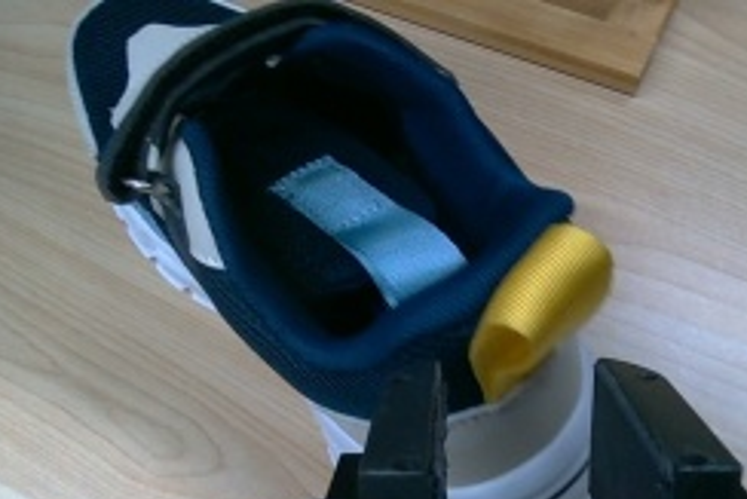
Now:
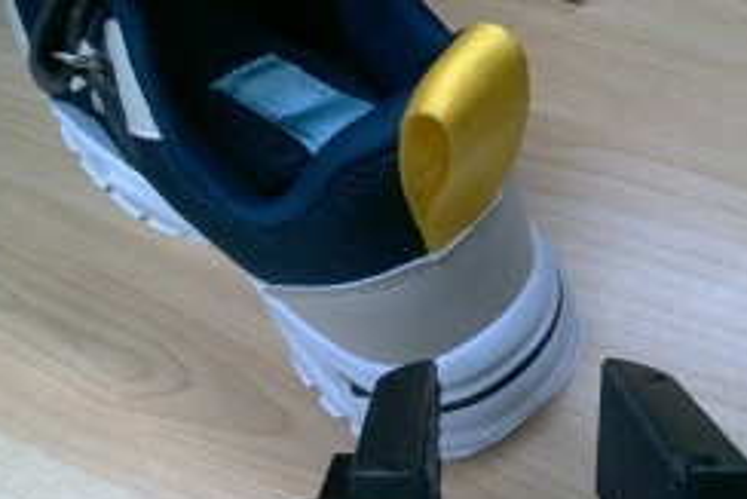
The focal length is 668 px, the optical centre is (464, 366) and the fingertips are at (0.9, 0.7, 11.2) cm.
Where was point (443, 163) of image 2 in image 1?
[514, 352]
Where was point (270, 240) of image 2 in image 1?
[329, 381]
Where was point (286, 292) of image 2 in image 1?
[338, 417]
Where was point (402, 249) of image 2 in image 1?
[459, 401]
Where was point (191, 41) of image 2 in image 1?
[248, 137]
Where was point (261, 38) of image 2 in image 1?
[318, 135]
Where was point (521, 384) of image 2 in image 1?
out of view
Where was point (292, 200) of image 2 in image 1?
[357, 351]
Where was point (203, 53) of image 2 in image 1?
[260, 151]
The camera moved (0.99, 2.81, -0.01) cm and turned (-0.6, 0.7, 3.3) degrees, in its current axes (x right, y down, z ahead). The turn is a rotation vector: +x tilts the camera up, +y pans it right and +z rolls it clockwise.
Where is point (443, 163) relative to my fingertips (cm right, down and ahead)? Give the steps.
Match in image 1: (514, 352)
Lens distortion: small
Corrected for the turn = (514, 352) rotated by (0.6, -0.7, -3.3) degrees = (505, 342)
Parallax in y = 342 − 163 = 179 px
Pixels from centre = 342 − 366 = -24 px
Depth = (focal length × move down − pixels from centre × move ahead) / parallax = (668 × 2.81 − (-24) × (-0.01)) / 179 = (1877.08 − 0.24) / 179 = 1876.84 / 179 = 10.5 cm
Right of the camera = (x − centre x) × depth / focal length = (443 − 464) × 10.5 / 668 = -0.3 cm
Down from the camera = (y − centre y) × depth / focal length = (163 − 366) × 10.5 / 668 = -3.2 cm
Offset = (right, down, depth) − fingertips = (-0.3, -3.2, 10.5) − (0.9, 0.7, 11.2) = (-1.2, -3.9, -0.7) cm
Between the fingers? no
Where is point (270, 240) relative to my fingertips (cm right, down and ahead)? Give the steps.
Match in image 1: (329, 381)
Lens distortion: small
Corrected for the turn = (329, 381) rotated by (0.6, -0.7, -3.3) degrees = (321, 382)
Parallax in y = 382 − 240 = 142 px
Pixels from centre = 382 − 366 = 16 px
Depth = (focal length × move down − pixels from centre × move ahead) / parallax = (668 × 2.81 − 16 × (-0.01)) / 142 = (1877.08 − (-0.16)) / 142 = 1877.24 / 142 = 13.2 cm
Right of the camera = (x − centre x) × depth / focal length = (270 − 464) × 13.2 / 668 = -3.8 cm
Down from the camera = (y − centre y) × depth / focal length = (240 − 366) × 13.2 / 668 = -2.5 cm
Offset = (right, down, depth) − fingertips = (-3.8, -2.5, 13.2) − (0.9, 0.7, 11.2) = (-4.7, -3.2, 2.0) cm
Between the fingers? no
